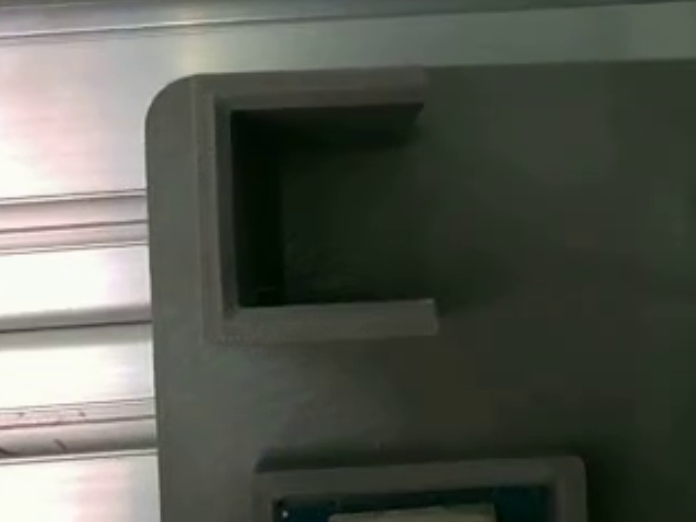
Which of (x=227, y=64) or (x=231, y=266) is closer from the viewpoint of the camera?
(x=231, y=266)

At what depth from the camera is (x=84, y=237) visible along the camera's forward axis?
0.168 meters

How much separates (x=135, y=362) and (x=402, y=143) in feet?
0.215

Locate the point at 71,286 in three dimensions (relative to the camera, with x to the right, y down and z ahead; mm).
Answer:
(-53, 5, 167)

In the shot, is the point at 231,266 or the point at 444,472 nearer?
the point at 231,266

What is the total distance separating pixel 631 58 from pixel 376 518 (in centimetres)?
10.0

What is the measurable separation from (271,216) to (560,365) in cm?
6.0

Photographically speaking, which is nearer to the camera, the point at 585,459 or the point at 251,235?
the point at 251,235

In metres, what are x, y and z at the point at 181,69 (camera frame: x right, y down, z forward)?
(-0.032, -0.037, 0.168)

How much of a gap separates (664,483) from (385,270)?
6.6 centimetres

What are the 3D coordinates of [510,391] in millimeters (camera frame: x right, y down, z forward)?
(30, 24, 162)

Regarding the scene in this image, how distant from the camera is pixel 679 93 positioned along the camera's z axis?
0.536 ft

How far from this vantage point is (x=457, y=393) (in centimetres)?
16.1

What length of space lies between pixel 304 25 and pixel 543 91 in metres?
0.048

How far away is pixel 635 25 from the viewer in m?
0.169

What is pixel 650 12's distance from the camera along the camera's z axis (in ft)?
0.556

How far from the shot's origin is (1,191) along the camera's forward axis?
0.545 ft

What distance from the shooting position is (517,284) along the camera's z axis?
0.532ft

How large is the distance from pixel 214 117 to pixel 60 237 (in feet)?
0.201

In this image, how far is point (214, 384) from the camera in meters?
0.160

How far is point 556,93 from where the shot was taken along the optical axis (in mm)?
163
